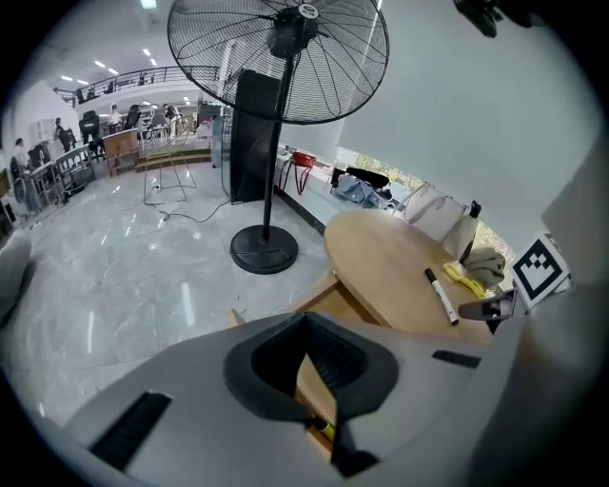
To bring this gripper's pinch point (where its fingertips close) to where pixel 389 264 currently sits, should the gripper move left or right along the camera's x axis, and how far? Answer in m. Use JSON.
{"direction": "right", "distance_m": 0.176}

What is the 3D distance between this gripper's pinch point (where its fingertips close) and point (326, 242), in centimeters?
19.5

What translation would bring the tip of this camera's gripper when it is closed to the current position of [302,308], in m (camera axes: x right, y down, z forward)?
(-0.010, 0.067, 0.135)

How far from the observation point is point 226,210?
1.08m

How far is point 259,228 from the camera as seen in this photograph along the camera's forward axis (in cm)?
91.3

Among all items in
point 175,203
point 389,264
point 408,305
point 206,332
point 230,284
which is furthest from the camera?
point 175,203

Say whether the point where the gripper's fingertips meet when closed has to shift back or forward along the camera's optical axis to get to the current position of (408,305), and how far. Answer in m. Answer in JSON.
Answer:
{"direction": "forward", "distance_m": 0.091}

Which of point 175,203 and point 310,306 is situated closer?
point 310,306

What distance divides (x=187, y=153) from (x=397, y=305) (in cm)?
345.9

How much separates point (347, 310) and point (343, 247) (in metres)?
0.14

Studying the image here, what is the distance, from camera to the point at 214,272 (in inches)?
25.51

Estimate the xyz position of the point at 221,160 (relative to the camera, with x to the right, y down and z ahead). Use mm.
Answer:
(-791, -796, 1163)

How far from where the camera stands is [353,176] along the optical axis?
756mm

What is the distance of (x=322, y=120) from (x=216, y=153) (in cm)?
214.2

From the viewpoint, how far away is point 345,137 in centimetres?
86.1

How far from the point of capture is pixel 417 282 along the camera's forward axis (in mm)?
249

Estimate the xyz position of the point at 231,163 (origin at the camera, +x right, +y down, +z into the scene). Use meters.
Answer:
(-0.547, -0.609, 0.950)

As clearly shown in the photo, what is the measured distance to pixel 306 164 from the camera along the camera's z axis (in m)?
1.11

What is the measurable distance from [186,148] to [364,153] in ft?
10.54

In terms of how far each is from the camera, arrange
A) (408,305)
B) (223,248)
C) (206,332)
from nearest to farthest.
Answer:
1. (408,305)
2. (206,332)
3. (223,248)

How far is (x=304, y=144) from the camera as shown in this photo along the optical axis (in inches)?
46.58

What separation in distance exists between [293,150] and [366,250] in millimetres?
1547

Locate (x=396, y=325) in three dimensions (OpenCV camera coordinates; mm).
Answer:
(136, 122, 170)

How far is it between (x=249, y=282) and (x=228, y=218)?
1.959ft

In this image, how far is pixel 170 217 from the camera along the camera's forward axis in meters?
0.86

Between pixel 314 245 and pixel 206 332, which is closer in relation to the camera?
pixel 206 332

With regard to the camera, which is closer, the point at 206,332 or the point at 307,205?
the point at 206,332
